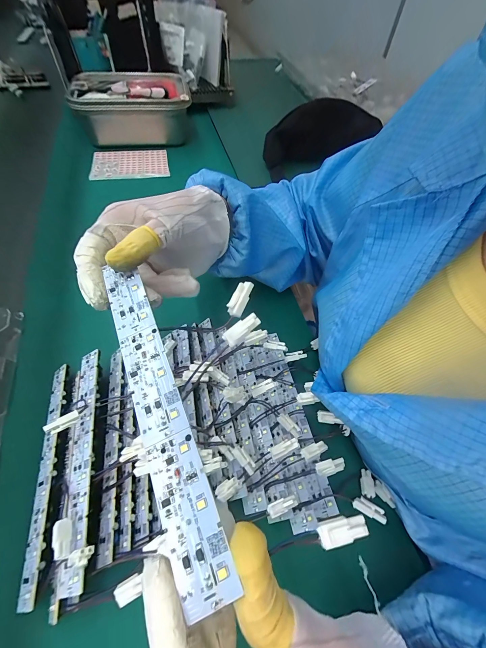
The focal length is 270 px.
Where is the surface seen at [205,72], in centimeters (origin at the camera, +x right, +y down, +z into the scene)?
(-9.9, -65.8, 70.3)

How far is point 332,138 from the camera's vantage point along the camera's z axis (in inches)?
20.90

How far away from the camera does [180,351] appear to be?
1.034 ft

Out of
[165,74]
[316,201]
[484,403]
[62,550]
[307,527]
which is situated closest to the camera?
[484,403]

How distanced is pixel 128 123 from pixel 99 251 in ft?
1.814

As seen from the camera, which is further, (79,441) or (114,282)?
(79,441)

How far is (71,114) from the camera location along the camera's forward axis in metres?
0.534

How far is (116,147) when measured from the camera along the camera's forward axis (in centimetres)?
60.1

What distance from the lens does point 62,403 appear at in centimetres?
27.4

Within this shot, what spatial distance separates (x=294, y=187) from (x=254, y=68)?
0.829m

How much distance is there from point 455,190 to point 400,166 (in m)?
0.086

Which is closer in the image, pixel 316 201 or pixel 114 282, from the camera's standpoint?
pixel 114 282

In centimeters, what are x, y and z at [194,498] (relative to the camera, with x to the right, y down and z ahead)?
(-2.1, 7.5, 11.5)

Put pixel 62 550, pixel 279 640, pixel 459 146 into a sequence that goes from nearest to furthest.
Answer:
pixel 279 640 → pixel 459 146 → pixel 62 550

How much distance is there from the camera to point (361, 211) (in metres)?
0.266

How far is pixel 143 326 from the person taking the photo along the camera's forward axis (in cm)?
16.1

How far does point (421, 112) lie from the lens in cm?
20.8

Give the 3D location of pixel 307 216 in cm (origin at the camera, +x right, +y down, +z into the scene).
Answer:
(8.3, -13.8, 34.5)

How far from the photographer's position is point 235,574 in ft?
0.330

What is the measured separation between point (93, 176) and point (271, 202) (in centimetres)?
40.9

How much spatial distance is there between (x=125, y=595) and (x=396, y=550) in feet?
0.735

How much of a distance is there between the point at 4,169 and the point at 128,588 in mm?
1279
